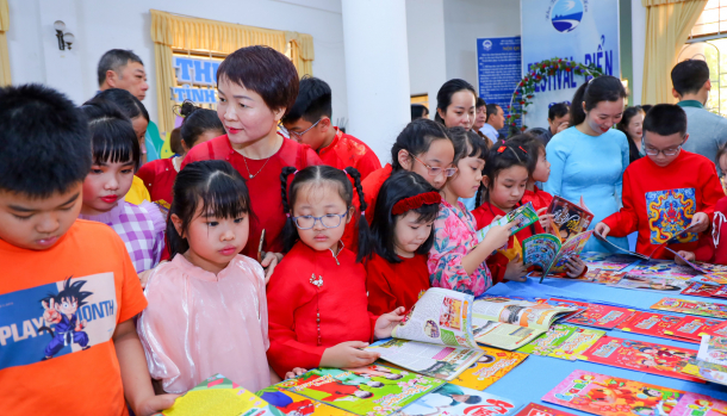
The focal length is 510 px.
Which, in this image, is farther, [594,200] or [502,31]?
[502,31]

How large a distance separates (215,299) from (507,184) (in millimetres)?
1340

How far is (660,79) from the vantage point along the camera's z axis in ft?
21.9

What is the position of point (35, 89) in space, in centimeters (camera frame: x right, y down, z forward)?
(-61, -22, 96)

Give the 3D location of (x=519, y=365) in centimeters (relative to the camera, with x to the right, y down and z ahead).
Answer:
(41, 41, 131)

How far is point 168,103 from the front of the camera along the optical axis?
745 cm

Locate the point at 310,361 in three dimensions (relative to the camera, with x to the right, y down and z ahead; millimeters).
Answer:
(-142, 416, 1388)

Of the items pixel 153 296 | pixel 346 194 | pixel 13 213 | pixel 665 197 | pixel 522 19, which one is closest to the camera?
pixel 13 213

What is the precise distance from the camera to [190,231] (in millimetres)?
1364

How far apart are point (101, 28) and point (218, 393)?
701 cm

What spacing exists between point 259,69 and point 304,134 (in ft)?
2.67

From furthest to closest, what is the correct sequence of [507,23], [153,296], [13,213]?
[507,23] → [153,296] → [13,213]

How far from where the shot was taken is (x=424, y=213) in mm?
1670

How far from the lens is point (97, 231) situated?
3.71 ft

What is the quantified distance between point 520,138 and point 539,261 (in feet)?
2.35

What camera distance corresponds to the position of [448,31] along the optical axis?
8.74 meters

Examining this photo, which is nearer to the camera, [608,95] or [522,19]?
[608,95]

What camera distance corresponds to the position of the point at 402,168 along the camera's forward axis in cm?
207

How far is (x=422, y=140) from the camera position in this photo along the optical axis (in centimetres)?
198

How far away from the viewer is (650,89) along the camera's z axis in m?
6.77

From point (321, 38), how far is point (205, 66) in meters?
2.49

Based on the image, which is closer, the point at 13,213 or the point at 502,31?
the point at 13,213

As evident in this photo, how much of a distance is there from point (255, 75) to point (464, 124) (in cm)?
177
